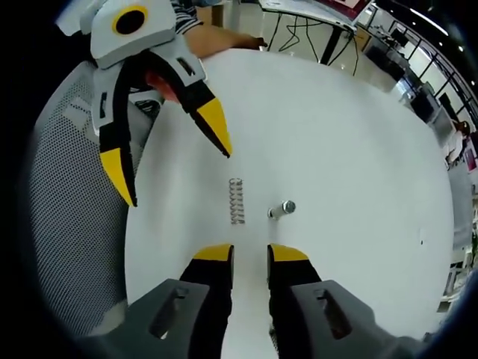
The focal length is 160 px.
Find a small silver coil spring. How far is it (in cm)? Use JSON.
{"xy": [236, 192], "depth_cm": 18.9}
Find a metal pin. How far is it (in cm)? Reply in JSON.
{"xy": [287, 207], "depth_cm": 12.6}
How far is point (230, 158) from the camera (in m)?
0.205
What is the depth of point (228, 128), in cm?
22.3
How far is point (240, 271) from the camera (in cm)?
15.6
